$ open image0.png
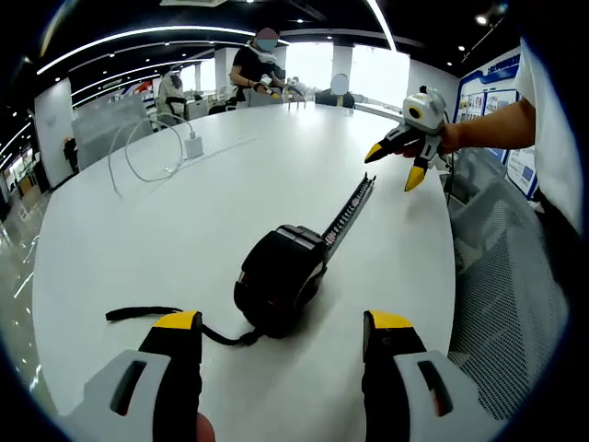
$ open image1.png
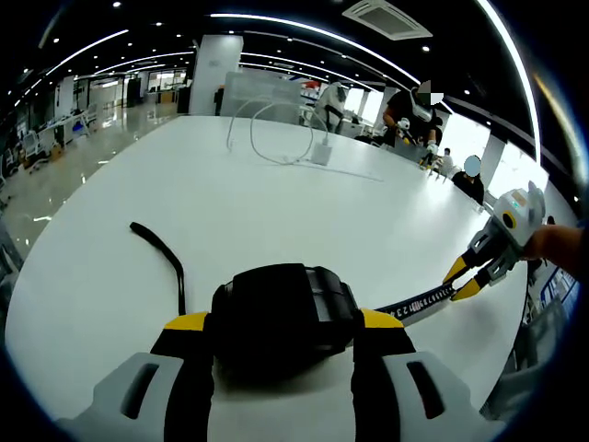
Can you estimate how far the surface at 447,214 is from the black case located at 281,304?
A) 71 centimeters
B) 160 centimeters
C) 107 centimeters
A
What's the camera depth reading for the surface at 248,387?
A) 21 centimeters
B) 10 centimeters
B
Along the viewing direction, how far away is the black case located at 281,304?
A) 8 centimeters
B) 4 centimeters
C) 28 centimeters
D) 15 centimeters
A
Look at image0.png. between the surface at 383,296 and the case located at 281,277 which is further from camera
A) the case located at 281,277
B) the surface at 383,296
B
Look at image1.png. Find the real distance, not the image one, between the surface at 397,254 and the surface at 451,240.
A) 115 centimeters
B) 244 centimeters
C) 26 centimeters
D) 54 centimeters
C
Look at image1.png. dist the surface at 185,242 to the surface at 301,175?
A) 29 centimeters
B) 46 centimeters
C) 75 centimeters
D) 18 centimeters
A
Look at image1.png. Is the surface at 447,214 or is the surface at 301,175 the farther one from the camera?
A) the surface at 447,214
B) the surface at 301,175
A
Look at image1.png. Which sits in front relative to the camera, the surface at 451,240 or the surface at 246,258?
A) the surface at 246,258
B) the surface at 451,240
A
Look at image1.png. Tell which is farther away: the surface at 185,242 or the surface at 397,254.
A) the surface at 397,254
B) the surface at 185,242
A
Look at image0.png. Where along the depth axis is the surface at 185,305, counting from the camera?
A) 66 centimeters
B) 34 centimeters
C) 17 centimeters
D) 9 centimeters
C
